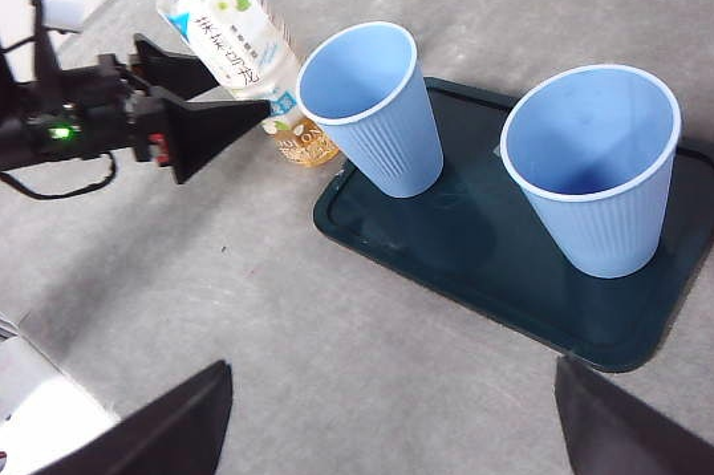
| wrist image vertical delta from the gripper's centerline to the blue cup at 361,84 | up 18 millimetres |
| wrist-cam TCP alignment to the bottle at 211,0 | left 115 millimetres and up 73 millimetres |
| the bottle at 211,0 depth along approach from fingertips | 307 millimetres |
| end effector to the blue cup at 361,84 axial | 328 millimetres |
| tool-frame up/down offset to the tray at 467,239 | down 81 millimetres |
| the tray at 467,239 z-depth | 414 millimetres |
